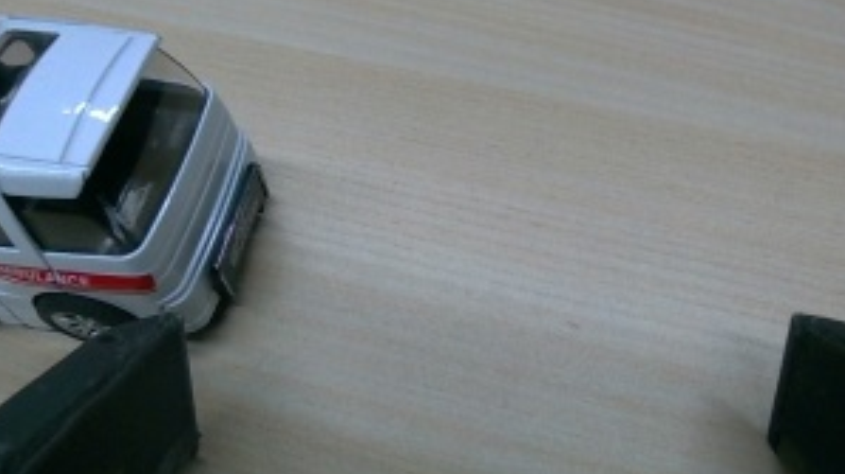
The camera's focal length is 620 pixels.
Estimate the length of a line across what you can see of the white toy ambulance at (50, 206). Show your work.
Physical span ≈ 5.0 cm
Endpoints: (32, 328), (78, 22)
Span in pixels = √((78 − 32)² + (328 − 22)²) = 309 px
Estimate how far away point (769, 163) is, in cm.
12.5
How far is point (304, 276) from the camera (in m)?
0.112
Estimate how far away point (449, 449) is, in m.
0.097
